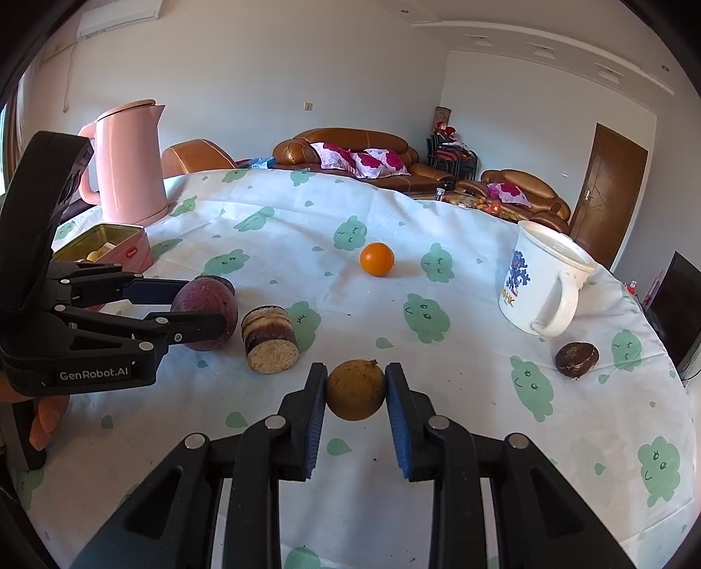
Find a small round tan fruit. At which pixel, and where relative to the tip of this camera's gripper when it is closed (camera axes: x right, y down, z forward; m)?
(356, 390), offset (0.000, -0.002, -0.027)

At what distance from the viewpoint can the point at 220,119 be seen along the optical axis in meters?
1.847

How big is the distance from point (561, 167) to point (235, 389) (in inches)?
170.27

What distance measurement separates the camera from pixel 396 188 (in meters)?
2.512

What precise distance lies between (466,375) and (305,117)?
3087mm

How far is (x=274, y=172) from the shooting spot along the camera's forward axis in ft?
1.335

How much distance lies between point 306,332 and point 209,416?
99mm

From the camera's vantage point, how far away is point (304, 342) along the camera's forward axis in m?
0.200

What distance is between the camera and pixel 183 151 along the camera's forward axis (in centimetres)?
107.8

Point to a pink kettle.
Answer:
(127, 162)

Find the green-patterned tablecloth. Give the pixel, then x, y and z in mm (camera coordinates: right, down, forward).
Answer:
(307,228), at (-64, -101, 359)

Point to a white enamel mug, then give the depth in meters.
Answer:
(543, 280), 0.205 meters

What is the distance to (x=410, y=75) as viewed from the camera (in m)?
2.838

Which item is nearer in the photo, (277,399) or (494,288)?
(277,399)

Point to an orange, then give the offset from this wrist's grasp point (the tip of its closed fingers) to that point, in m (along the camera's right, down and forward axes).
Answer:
(377, 259), offset (0.023, -0.080, 0.147)

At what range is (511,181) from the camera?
2.901m

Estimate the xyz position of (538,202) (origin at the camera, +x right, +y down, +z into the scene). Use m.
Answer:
(2.345, -1.262, 2.663)

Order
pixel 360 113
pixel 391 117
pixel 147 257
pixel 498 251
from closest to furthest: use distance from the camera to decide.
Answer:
pixel 147 257
pixel 498 251
pixel 360 113
pixel 391 117

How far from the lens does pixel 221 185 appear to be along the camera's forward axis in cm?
40.6

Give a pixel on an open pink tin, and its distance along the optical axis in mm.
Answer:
[132,252], 225 mm

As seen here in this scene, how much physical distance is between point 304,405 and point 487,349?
7.33 inches

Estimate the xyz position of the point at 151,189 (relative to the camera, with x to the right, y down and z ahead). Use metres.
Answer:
(-0.352, -0.195, 0.341)

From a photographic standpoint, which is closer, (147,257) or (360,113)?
(147,257)
